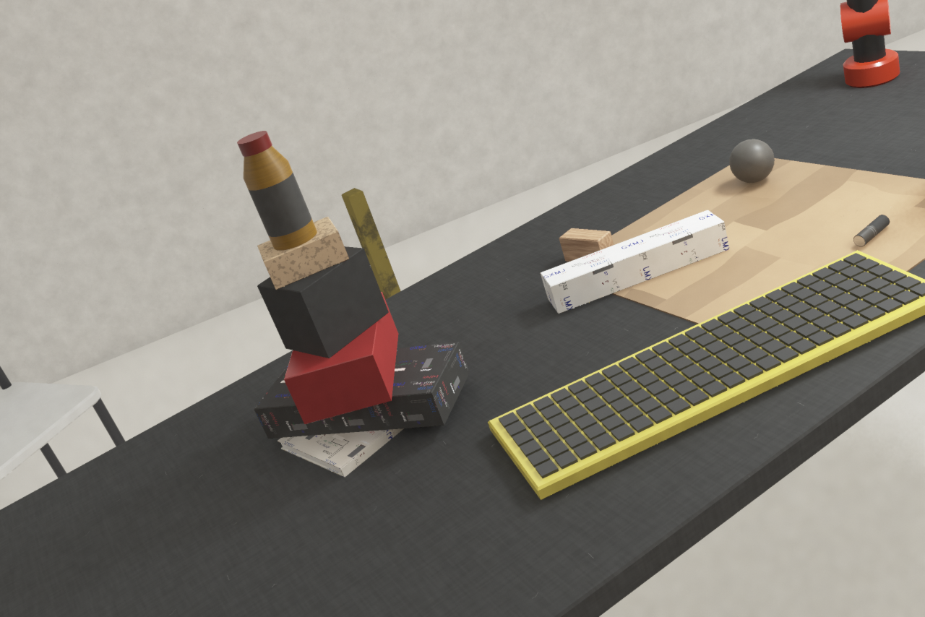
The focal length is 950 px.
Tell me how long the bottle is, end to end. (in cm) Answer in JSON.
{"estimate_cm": 11.4}
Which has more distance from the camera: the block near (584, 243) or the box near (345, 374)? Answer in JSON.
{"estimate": "block"}
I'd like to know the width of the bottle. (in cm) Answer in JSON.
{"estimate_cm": 4.5}
